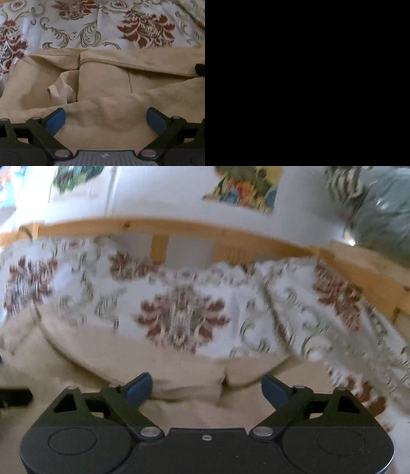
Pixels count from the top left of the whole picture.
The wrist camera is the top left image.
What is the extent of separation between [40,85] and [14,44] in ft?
0.530

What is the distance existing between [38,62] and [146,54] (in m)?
0.189

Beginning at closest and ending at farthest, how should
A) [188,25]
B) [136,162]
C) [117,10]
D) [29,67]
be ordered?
1. [136,162]
2. [29,67]
3. [188,25]
4. [117,10]

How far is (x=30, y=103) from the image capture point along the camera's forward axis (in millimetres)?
189

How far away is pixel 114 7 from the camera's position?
0.457 meters

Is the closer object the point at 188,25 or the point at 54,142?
the point at 54,142

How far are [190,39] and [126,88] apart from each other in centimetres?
28.5

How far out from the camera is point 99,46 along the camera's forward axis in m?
0.315

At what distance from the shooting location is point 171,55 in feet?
0.719

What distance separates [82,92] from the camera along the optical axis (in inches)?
7.00

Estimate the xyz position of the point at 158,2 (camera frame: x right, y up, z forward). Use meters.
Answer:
(0.194, 0.276, 0.424)

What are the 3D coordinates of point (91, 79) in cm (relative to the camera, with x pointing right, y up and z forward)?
(-1.3, 0.5, 18.8)

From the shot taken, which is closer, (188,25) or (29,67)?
(29,67)

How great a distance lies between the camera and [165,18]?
0.367m

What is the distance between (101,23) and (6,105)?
0.300 metres

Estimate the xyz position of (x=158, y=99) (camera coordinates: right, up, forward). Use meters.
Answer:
(0.060, -0.018, 0.149)

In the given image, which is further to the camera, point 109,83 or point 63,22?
point 63,22

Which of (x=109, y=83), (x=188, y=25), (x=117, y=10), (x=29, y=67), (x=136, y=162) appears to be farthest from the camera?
(x=117, y=10)

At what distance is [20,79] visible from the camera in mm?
216

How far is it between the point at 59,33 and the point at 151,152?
36.9cm

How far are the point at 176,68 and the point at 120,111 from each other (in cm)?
10.8

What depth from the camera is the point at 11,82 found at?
210 millimetres

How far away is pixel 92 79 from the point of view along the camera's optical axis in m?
0.188
